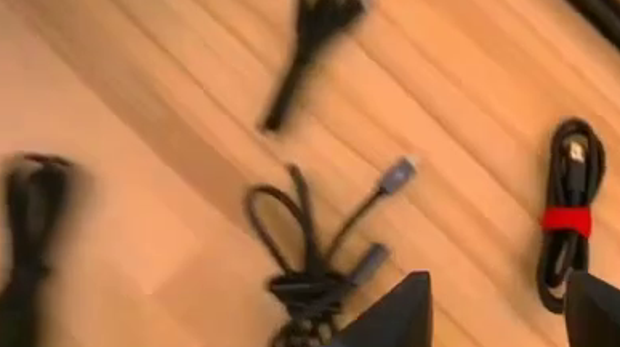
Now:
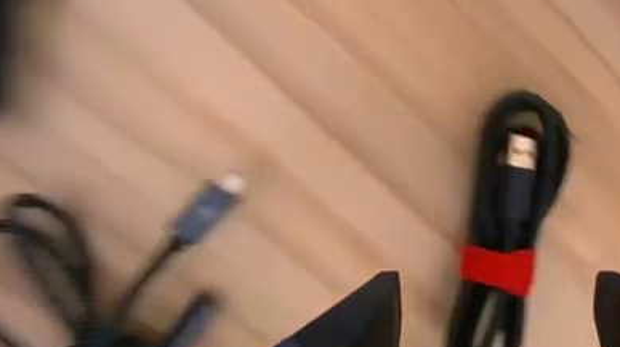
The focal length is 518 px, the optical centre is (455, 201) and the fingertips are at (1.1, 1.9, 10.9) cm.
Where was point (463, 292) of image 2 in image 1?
[545, 240]
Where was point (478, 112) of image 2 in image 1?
[548, 136]
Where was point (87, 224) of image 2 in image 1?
[314, 197]
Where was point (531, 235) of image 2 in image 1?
[587, 203]
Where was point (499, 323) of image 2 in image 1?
[569, 262]
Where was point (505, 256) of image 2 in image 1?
[574, 210]
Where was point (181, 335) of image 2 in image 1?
[358, 274]
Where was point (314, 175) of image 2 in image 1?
[452, 170]
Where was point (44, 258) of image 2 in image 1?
[289, 216]
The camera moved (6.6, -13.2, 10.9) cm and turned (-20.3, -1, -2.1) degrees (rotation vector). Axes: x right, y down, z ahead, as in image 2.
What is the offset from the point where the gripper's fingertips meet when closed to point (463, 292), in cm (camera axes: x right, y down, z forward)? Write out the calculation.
In image 1: (545, 240)
Lens distortion: small
Corrected for the turn = (545, 240) rotated by (20.3, 1, 2.1) degrees = (560, 56)
Shift in y = 56 - 292 = -236 px
Pixels from centre = 56 - 201 = -145 px
Depth = (focal length * move down - pixels from centre * move ahead) / shift = (518 * (-13.2) - (-145) * 10.9) / (-236) = (-6837.6 - (-1580.5)) / (-236) = -5257.1 / (-236) = 22.3 cm
Right of the camera = (x - centre x) * depth / focal length = (463 - 455) * 22.3 / 518 = 0.3 cm
Down from the camera = (y - centre y) * depth / focal length = (292 - 201) * 22.3 / 518 = 3.9 cm
From the fingertips = (right, down, depth) - fingertips = (0.3, 3.9, 22.3) - (1.1, 1.9, 10.9) = (-0.8, 2.0, 11.4) cm
Between the fingers? no
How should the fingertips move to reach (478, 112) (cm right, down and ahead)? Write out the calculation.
In image 1: (548, 136)
Lens distortion: small
Corrected for the turn = (548, 136) rotated by (20.3, 1, 2.1) degrees = (575, -64)
Shift in y = -64 - 112 = -176 px
Pixels from centre = -64 - 201 = -265 px
Depth = (focal length * move down - pixels from centre * move ahead) / shift = (518 * (-13.2) - (-265) * 10.9) / (-176) = (-6837.6 - (-2888.5)) / (-176) = -3949.1 / (-176) = 22.4 cm
Right of the camera = (x - centre x) * depth / focal length = (478 - 455) * 22.4 / 518 = 1.0 cm
Down from the camera = (y - centre y) * depth / focal length = (112 - 201) * 22.4 / 518 = -3.8 cm
From the fingertips = (right, down, depth) - fingertips = (1.0, -3.8, 22.4) - (1.1, 1.9, 10.9) = (-0.1, -5.7, 11.5) cm
Between the fingers? no
